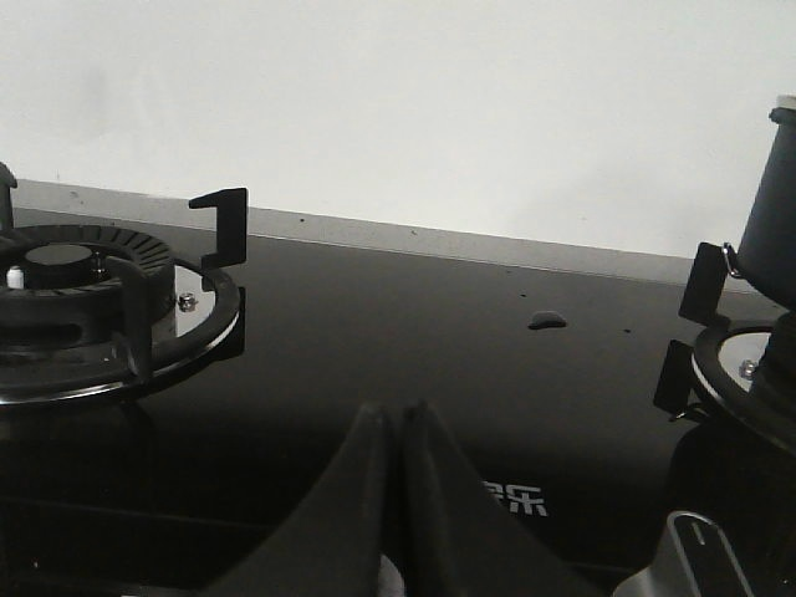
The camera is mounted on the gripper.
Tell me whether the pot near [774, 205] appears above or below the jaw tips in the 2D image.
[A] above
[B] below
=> [A]
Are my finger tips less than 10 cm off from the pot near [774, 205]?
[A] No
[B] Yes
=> [A]
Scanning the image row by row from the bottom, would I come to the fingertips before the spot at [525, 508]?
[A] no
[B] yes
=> [A]
